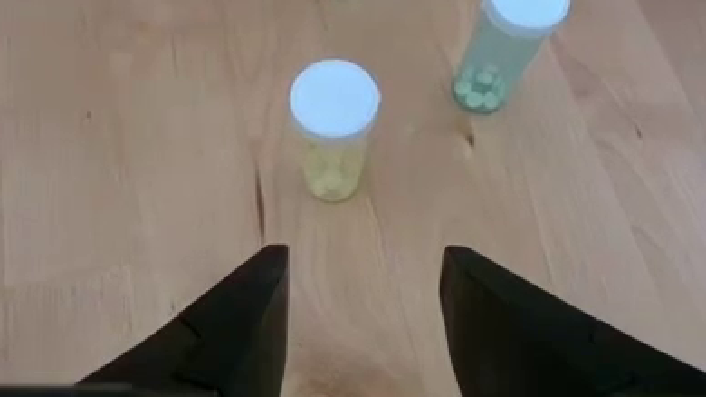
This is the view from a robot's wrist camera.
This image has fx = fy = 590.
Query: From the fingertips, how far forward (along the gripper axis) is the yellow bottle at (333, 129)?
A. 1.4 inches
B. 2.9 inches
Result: B.
